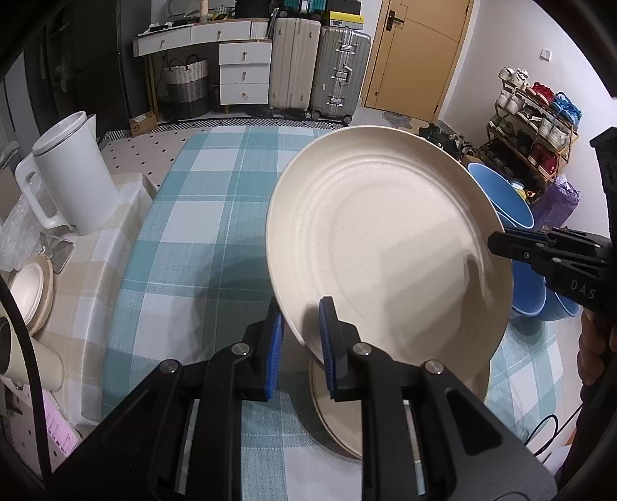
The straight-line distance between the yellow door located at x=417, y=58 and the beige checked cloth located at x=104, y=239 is 2974 millimeters.
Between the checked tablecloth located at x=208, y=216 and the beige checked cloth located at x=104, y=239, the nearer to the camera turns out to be the checked tablecloth.
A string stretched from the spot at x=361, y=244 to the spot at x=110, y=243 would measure 515 millimeters.
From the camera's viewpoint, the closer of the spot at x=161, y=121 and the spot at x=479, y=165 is the spot at x=479, y=165.
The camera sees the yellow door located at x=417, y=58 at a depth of 1782 millimeters.
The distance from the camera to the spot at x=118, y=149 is 1342 millimeters.
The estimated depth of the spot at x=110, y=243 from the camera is 394 millimeters.
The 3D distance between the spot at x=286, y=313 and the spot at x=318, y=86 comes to 2002 millimeters.
